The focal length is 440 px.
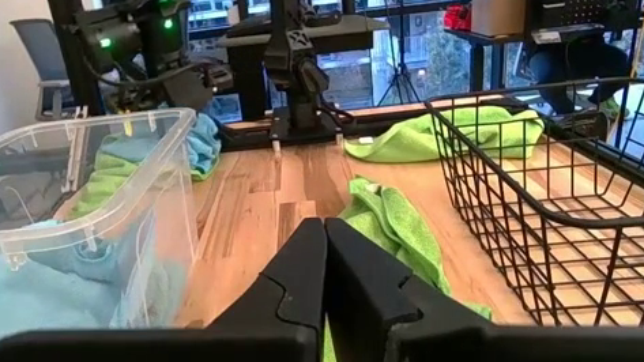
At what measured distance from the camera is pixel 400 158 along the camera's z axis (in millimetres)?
647

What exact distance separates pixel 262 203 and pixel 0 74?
3201 mm

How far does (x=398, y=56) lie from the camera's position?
3.63m

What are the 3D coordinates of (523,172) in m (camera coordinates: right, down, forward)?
(0.248, -0.012, 0.564)

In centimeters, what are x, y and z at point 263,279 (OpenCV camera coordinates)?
(-1.0, 1.6, 7.2)

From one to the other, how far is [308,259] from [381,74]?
3.74m

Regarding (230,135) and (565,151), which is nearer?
(565,151)

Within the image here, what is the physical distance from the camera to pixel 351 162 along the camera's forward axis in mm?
660

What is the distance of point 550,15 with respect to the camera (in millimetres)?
2201

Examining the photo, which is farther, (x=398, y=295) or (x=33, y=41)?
(x=33, y=41)

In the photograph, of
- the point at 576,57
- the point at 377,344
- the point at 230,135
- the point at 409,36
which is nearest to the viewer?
the point at 377,344

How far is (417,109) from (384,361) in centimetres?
80.7

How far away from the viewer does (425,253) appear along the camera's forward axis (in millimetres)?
372

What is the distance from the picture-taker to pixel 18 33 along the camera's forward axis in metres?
2.76

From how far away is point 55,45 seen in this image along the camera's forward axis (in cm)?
269.4

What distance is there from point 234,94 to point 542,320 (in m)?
1.00

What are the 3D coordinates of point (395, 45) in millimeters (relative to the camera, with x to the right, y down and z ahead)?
(596, -1109, 3608)

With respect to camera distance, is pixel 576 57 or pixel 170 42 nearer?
pixel 170 42

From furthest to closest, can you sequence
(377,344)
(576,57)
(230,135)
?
1. (576,57)
2. (230,135)
3. (377,344)

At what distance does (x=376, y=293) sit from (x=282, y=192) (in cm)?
51.9

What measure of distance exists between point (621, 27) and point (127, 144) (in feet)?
8.43

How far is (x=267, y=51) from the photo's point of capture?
27.75 inches

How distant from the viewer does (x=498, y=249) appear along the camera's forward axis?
0.41m
